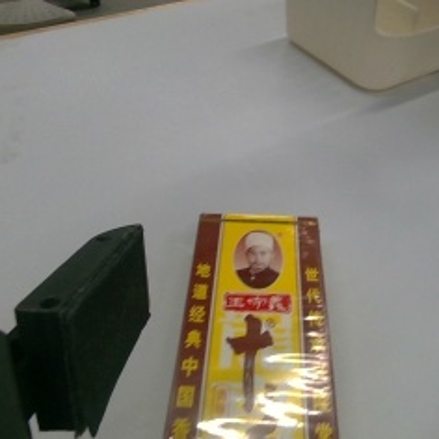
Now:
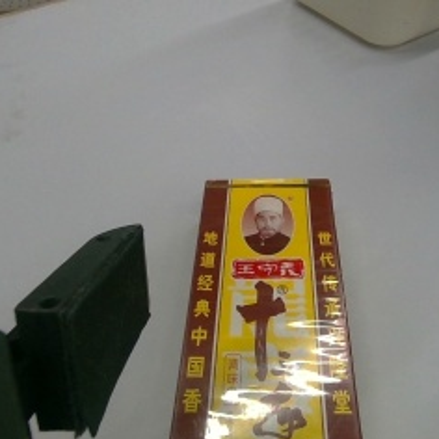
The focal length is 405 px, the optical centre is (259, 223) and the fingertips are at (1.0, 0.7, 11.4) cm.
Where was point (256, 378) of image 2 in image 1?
[243, 409]
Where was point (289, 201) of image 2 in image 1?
[279, 237]
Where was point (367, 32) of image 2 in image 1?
[356, 76]
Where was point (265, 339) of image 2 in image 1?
[252, 371]
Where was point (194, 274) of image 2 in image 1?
[186, 305]
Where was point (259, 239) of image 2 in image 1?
[249, 273]
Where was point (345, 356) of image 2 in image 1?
[328, 389]
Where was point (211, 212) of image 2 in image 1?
[204, 245]
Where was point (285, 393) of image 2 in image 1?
[270, 424]
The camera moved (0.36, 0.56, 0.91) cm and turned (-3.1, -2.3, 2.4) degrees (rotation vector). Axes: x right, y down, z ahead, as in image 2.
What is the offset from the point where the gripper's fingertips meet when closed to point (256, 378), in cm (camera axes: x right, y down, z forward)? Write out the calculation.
In image 1: (243, 409)
Lens distortion: small
Corrected for the turn = (243, 409) rotated by (3.1, 2.3, -2.4) degrees = (267, 383)
Shift in x = 267 - 256 = 11 px
Pixels from centre = 267 - 259 = 8 px
Depth = (focal length * move right - pixels from centre * move ahead) / shift = (405 * 0.36 - 8 * 0.91) / 11 = (145.8 - 7.28) / 11 = 138.52 / 11 = 12.6 cm
Right of the camera = (x - centre x) * depth / focal length = (256 - 259) * 12.6 / 405 = -0.1 cm
Down from the camera = (y - centre y) * depth / focal length = (378 - 223) * 12.6 / 405 = 4.8 cm
From the fingertips = (right, down, depth) - fingertips = (-0.1, 4.8, 12.6) - (1.0, 0.7, 11.4) = (-1.1, 4.1, 1.2) cm
Between the fingers? no
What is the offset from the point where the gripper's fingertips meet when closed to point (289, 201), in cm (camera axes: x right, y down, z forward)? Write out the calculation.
In image 1: (279, 237)
Lens distortion: small
Corrected for the turn = (279, 237) rotated by (3.1, 2.3, -2.4) degrees = (295, 214)
Shift in y = 214 - 201 = 13 px
Pixels from centre = 214 - 223 = -9 px
Depth = (focal length * move down - pixels from centre * move ahead) / shift = (405 * 0.56 - (-9) * 0.91) / 13 = (226.8 - (-8.19)) / 13 = 234.99 / 13 = 18.1 cm
Right of the camera = (x - centre x) * depth / focal length = (289 - 259) * 18.1 / 405 = 1.3 cm
Down from the camera = (y - centre y) * depth / focal length = (201 - 223) * 18.1 / 405 = -1.0 cm
From the fingertips = (right, down, depth) - fingertips = (1.3, -1.0, 18.1) - (1.0, 0.7, 11.4) = (0.3, -1.7, 6.7) cm
Between the fingers? no
